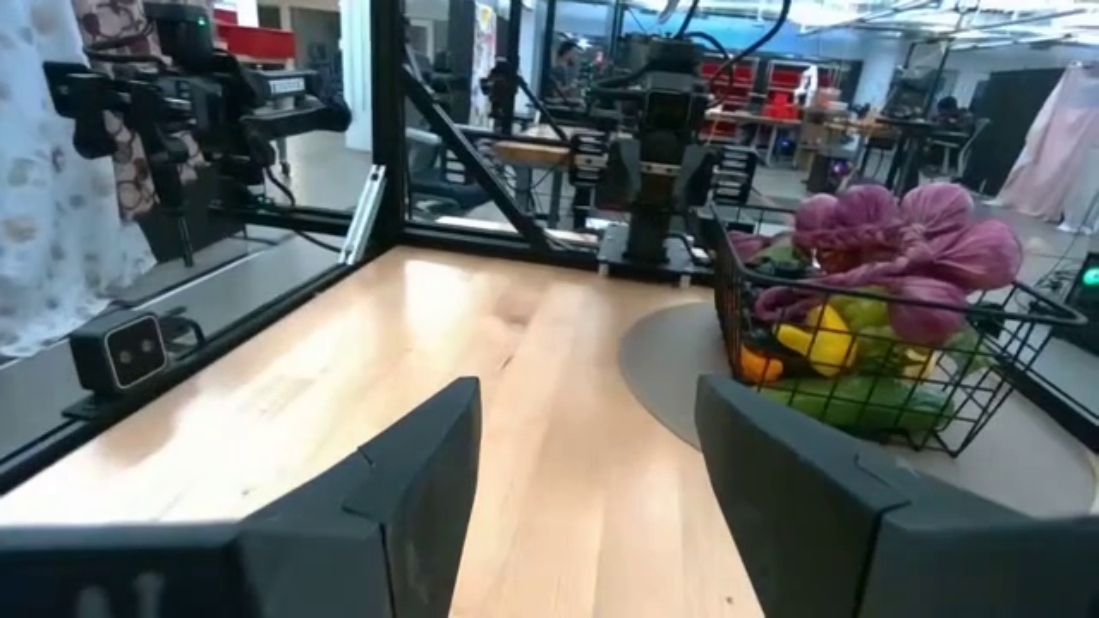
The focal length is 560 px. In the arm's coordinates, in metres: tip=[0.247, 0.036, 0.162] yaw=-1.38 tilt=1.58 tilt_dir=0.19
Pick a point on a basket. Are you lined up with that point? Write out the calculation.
Basket: at (902, 393)
Spot straight below the gripper: below the image
Error right in the image ≈ 0.265 m
Error up in the image ≈ 0.271 m
Image right, in the arm's axes = (cos(yaw), sin(yaw)) = (cos(-1.38), sin(-1.38)) = (0.190, -0.982)
Image up, in the arm's axes = (-sin(yaw), cos(yaw)) = (0.982, 0.190)
Move = error right × image right + error up × image up = 0.265 × (0.190, -0.982) + 0.271 × (0.982, 0.190) = (0.316, -0.209) m
Target = tip + move = (0.247, 0.036) + (0.316, -0.209) = (0.563, -0.173) m
Distance to move = √(0.316² + (-0.209)²) = 0.379 m
Lined up (within 0.02 m)? 0.379 ≥ 0.02, so no
